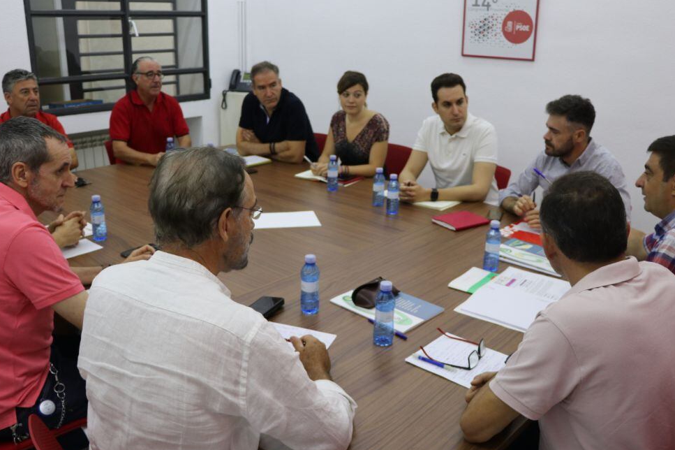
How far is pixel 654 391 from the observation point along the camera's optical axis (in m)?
1.27

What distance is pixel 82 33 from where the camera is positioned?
516 centimetres

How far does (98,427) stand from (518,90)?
13.1 ft

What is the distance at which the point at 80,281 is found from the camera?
1970 millimetres

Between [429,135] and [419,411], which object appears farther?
[429,135]

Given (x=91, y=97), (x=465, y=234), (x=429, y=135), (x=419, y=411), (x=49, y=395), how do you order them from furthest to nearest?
(x=91, y=97), (x=429, y=135), (x=465, y=234), (x=49, y=395), (x=419, y=411)

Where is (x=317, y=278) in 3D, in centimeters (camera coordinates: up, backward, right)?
(-19, -204, -7)

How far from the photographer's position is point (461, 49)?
15.3 ft

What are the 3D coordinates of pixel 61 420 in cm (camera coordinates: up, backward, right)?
(-62, -184, -87)

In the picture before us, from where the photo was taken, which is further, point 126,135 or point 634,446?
point 126,135

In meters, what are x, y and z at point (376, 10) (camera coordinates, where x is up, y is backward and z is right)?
(1.93, -5.16, 0.35)

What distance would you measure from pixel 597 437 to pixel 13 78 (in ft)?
12.8

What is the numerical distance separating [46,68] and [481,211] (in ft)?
13.2

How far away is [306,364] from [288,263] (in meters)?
0.92

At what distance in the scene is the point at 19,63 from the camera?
477 centimetres

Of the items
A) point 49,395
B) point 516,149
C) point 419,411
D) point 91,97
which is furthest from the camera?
point 91,97

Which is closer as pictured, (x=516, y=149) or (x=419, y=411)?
(x=419, y=411)

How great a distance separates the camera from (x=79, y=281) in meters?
1.76

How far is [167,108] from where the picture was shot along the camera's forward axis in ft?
14.7

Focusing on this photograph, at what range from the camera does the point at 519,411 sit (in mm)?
1304

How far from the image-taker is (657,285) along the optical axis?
1364mm

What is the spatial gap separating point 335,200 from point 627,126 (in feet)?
7.27

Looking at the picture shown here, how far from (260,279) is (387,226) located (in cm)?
85
